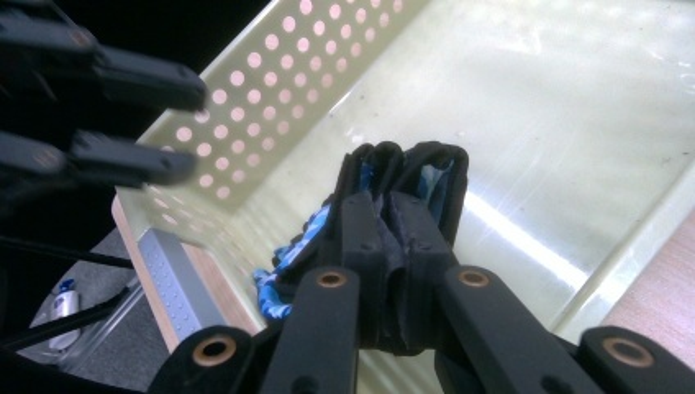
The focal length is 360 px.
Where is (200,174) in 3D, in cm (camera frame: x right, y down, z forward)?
(-9.1, -1.5, 22.4)

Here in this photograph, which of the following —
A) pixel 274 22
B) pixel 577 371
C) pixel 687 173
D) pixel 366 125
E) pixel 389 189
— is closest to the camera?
pixel 577 371

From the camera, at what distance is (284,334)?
0.057 metres

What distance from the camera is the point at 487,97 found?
8.11 inches

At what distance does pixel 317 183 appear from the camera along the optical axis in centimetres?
23.4

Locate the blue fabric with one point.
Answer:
(286, 250)

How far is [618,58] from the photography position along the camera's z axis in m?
0.181

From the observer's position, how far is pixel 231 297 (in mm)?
157

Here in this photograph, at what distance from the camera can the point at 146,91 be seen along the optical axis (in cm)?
14.5

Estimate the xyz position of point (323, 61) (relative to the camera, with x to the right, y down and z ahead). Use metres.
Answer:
(-0.015, -0.090, 0.236)

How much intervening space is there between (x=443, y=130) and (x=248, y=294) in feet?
0.462

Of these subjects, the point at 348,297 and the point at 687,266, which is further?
the point at 687,266

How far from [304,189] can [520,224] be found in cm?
13.1

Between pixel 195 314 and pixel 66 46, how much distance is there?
4.34 inches

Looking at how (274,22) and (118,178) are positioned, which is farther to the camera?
(274,22)

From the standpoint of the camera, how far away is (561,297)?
14.8cm

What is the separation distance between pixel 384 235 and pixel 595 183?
0.408ft

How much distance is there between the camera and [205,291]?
143mm
